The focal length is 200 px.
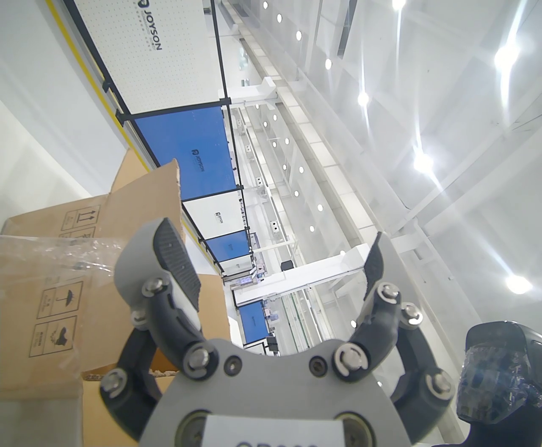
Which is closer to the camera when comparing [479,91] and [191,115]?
[191,115]

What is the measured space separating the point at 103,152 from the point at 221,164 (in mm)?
1488

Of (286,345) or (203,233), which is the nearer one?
(203,233)

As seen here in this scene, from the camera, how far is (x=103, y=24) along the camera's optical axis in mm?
1417

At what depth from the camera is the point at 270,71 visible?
9.14 m

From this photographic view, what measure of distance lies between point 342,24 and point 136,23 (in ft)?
21.49

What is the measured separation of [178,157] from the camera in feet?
8.61

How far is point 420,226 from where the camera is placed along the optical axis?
5.28 meters

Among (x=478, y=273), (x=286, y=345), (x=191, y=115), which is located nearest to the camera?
(x=191, y=115)

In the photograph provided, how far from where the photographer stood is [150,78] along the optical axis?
6.022 ft

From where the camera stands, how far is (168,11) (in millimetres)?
1477

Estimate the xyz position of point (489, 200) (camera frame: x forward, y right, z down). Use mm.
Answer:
(3524, 3989, -430)

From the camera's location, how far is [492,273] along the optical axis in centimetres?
367.1

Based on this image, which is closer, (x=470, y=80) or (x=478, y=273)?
(x=470, y=80)

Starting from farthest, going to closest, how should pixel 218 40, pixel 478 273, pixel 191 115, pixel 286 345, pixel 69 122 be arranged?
pixel 286 345 → pixel 478 273 → pixel 191 115 → pixel 218 40 → pixel 69 122

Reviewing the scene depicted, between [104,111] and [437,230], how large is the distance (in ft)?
20.91

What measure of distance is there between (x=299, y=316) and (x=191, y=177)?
23.141 ft

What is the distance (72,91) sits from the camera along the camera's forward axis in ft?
4.39

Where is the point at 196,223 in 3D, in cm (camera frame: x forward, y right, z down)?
(389.5, -154.0, -0.3)

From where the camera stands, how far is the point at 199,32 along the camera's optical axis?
1661 mm

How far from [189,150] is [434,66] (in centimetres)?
501.0

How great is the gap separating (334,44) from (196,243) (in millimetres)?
7108

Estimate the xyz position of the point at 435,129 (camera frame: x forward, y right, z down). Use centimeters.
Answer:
(421.1, 345.0, -203.9)
